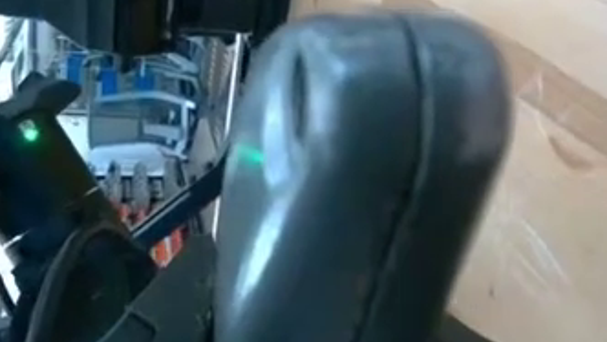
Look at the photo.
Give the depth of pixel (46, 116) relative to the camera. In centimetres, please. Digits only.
27.1
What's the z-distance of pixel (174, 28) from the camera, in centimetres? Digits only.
45.5
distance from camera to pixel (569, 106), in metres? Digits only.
0.185
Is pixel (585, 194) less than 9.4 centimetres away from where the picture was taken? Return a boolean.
false
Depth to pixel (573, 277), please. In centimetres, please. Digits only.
18.3
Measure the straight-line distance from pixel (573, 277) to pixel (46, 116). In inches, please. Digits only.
8.9
